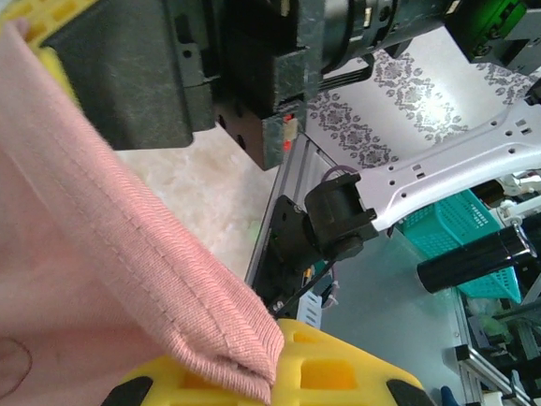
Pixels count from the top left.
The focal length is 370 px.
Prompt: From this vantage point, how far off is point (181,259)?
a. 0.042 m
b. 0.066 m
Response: b

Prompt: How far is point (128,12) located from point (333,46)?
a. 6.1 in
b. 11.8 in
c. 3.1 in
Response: c

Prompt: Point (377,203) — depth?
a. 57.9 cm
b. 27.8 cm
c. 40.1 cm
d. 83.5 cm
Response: c

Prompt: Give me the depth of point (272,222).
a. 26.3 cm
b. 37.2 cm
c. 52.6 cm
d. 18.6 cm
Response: c

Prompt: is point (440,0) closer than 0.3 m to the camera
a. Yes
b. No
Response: a

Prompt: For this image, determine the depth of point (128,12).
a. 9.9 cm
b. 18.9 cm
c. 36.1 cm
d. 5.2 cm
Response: a

